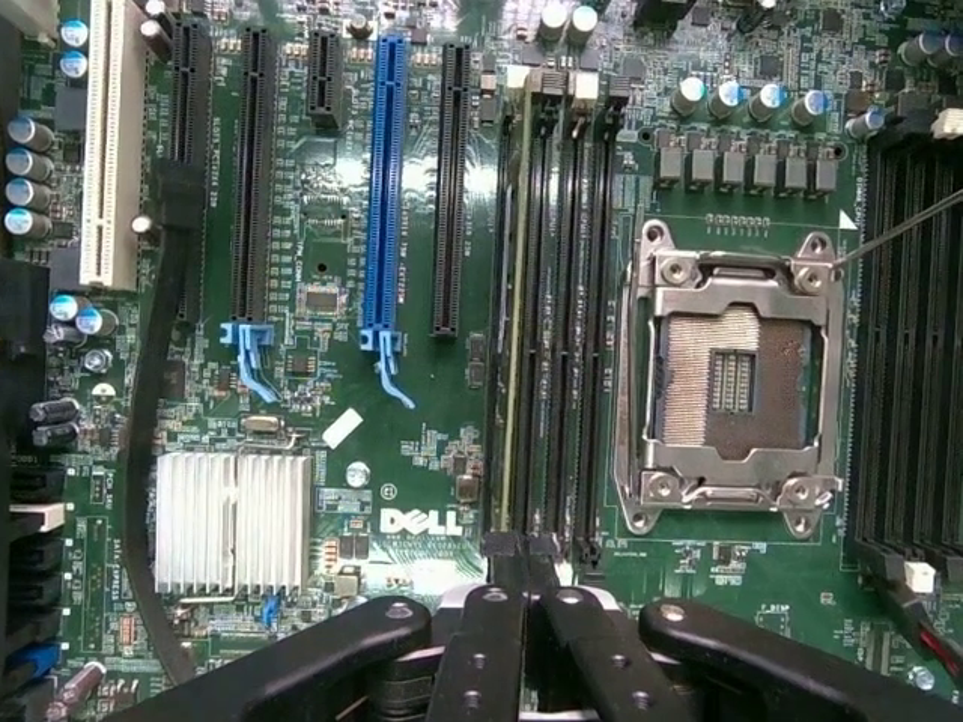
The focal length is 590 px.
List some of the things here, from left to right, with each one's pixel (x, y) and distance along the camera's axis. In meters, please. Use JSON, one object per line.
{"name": "black cable", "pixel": [181, 191], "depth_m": 0.164}
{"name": "silver heatsink", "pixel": [226, 522], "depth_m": 0.180}
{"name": "green computer motherboard", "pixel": [539, 155], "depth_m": 0.189}
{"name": "metal CPU socket", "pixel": [729, 369], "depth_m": 0.195}

